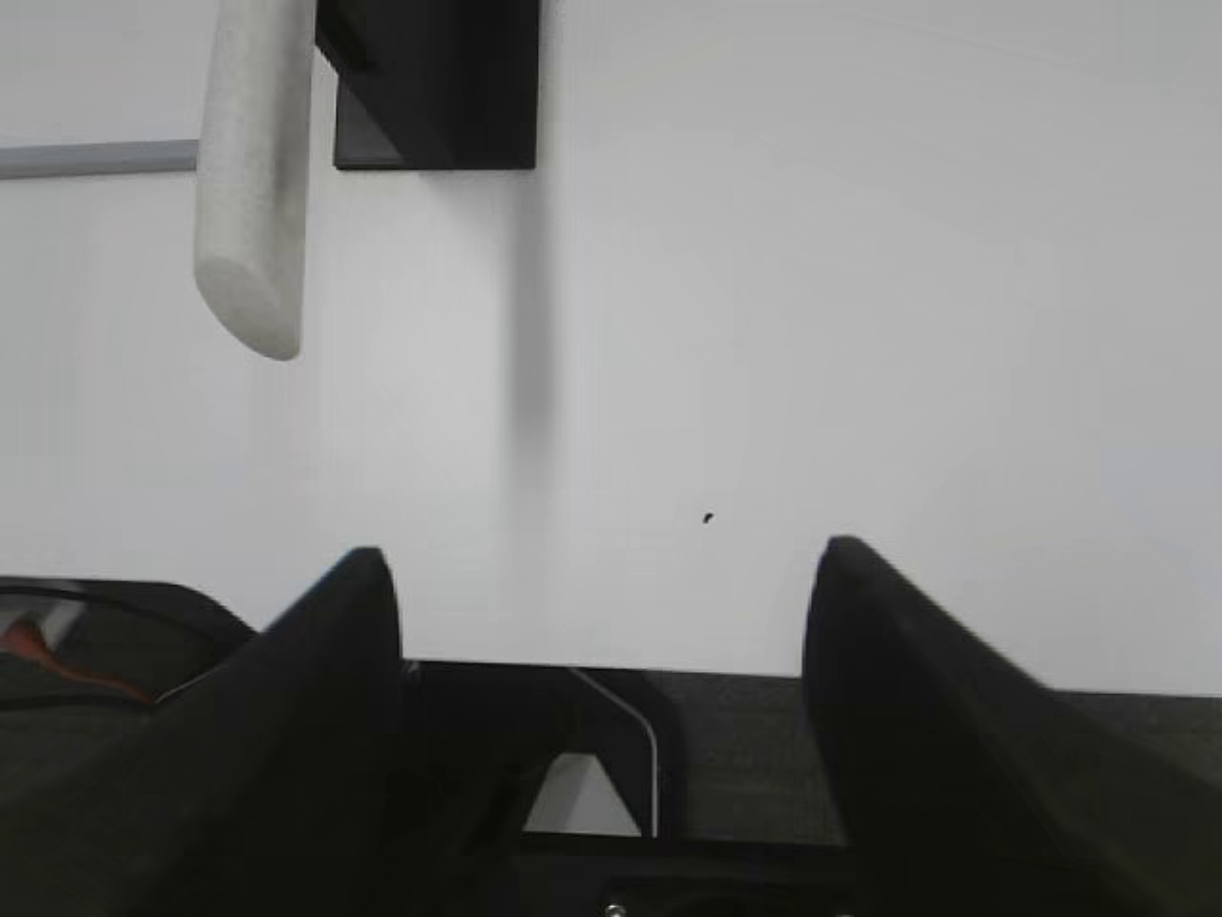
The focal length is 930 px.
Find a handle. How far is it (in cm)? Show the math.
Pixel: (252, 176)
Opposite edges: (197, 175), (305, 180)
Apparent size = sqrt((305 - 197)^2 + (180 - 175)^2) = 108 px
Physical size ≈ 2.3 cm
Depth = focal length * physical size / apparent size = 930 * 2.3 / 108 = 19.8 cm
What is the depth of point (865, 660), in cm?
9.8
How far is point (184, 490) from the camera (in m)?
0.353
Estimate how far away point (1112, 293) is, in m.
0.330
